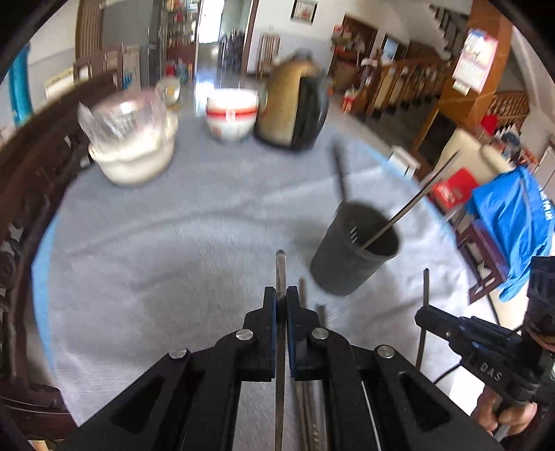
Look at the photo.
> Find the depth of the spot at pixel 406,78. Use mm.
Approx. 2037mm.
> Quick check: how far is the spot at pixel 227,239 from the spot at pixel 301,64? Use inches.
Approx. 14.8in.
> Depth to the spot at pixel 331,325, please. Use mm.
Approx. 238mm.
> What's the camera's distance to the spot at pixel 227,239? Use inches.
Approx. 11.3in.
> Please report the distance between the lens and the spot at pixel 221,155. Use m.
Approx. 0.408m.
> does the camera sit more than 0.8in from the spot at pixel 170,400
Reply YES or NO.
YES.
